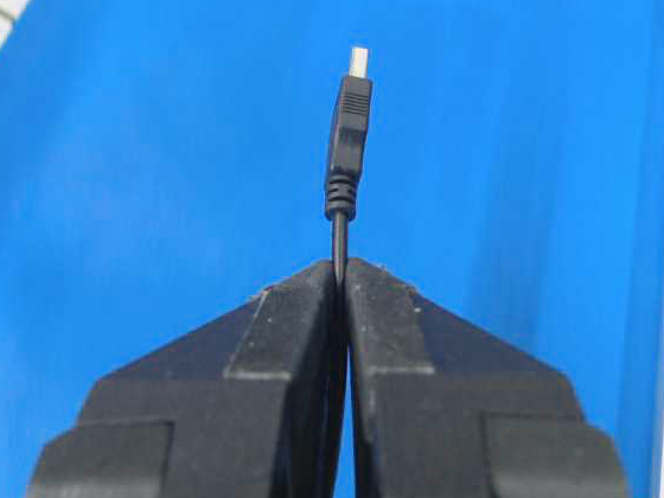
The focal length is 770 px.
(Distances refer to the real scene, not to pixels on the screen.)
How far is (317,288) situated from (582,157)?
5.98 inches

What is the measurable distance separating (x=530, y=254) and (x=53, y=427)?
0.15 meters

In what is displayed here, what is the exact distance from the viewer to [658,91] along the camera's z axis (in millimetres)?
257

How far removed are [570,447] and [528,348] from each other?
6.29 inches

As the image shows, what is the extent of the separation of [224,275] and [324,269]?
0.10 m

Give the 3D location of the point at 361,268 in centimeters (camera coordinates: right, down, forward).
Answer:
(0.5, 0.4, 14.1)

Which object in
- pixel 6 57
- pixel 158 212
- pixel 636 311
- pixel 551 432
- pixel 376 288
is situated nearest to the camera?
pixel 551 432

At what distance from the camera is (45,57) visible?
0.29 meters

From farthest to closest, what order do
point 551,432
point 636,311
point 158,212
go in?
point 158,212, point 636,311, point 551,432

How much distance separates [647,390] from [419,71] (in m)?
0.13

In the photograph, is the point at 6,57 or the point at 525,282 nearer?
the point at 525,282

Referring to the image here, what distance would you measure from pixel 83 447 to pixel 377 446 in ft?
0.09

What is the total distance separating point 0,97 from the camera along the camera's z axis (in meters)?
0.28

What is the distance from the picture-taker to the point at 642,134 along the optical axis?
25.0 cm

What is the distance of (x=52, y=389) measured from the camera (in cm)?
22.7

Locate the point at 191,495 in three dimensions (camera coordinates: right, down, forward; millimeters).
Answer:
(-12, 21, 64)

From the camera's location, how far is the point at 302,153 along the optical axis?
261 millimetres

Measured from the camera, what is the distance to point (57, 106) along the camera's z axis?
27.6cm

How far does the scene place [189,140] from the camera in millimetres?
266

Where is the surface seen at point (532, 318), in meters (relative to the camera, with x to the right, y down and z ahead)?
(0.060, 0.021, 0.229)

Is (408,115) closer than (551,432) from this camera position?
No

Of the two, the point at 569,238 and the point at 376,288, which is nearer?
the point at 376,288

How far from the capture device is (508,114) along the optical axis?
26.0 centimetres
